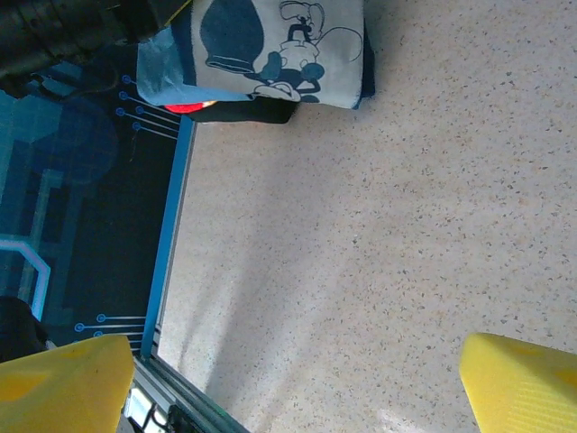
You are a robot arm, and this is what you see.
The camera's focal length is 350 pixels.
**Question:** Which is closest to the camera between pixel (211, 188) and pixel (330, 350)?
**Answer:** pixel (330, 350)

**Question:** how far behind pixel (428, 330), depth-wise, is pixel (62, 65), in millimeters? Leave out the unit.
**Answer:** 355

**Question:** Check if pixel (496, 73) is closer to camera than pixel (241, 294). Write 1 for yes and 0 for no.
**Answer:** 1

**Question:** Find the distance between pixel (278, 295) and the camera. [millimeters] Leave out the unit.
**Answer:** 490

